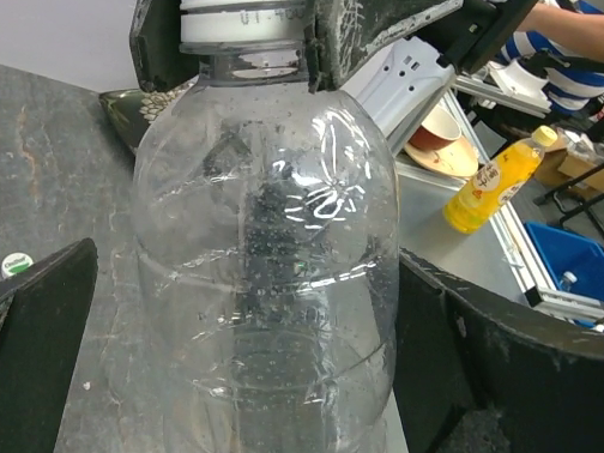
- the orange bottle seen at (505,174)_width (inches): 2.4
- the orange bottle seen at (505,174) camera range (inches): 29.1
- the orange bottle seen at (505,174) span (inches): 8.5
